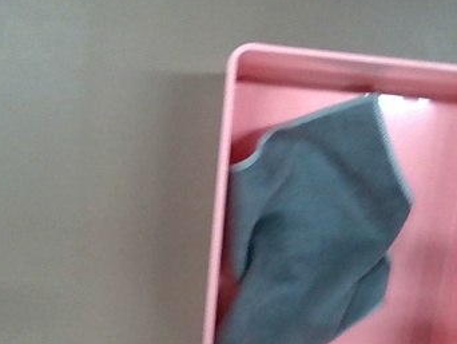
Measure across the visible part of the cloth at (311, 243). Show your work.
Physical span: about 14.5 cm
Edge pixels: (231, 236), (386, 250)
Span in pixels = sqrt((386 - 231)^2 + (250 - 236)^2) = 156 px
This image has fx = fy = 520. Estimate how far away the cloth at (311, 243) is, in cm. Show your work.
Distance = focal length * physical span / span in pixels = 520 * 14.5 / 156 = 48.3 cm
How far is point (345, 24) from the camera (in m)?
0.448
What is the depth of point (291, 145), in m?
0.445
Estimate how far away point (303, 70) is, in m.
0.405
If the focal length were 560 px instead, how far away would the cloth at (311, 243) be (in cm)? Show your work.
Distance = focal length * physical span / span in pixels = 560 * 14.5 / 156 = 52.1 cm
